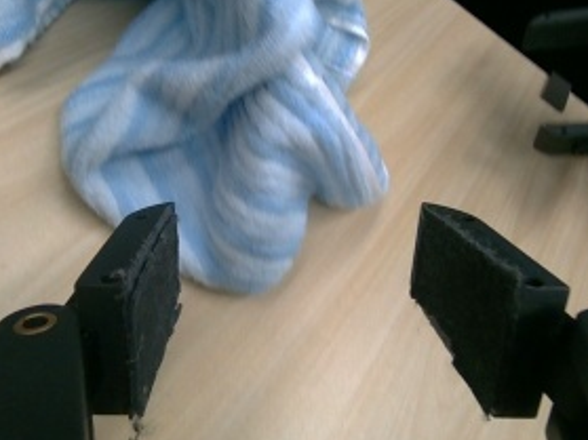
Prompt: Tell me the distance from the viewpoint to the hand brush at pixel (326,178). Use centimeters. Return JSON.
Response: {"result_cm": null}

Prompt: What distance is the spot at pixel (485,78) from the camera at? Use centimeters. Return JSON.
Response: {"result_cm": 36.5}

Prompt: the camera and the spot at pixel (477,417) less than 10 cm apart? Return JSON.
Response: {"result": false}

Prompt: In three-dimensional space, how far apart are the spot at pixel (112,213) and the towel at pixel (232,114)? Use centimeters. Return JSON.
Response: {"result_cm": 6.3}

